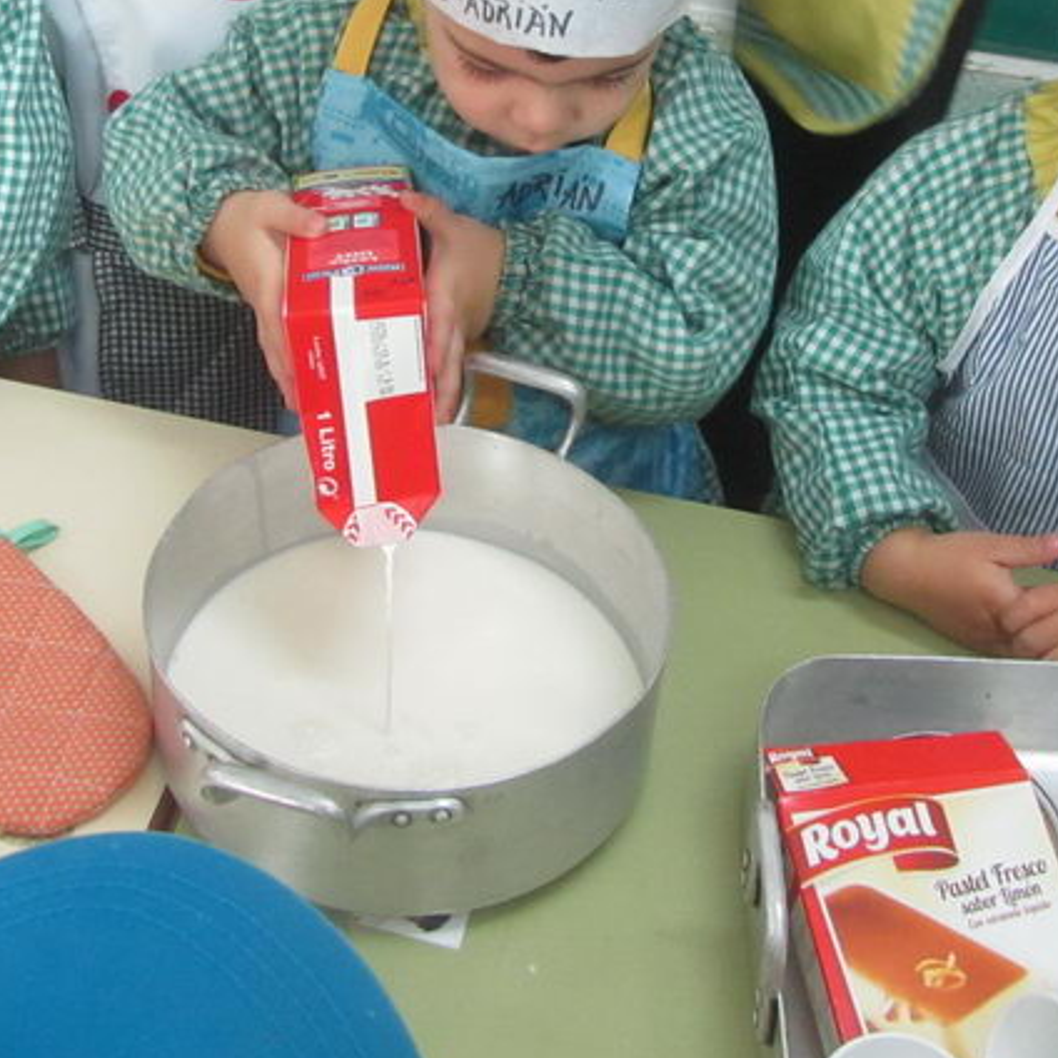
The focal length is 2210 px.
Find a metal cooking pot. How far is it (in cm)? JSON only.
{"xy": [390, 819], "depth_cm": 95.6}
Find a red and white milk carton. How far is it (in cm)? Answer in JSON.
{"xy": [363, 355], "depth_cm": 104.4}
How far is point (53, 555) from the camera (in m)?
1.213
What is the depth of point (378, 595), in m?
1.178
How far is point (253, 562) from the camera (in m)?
1.190
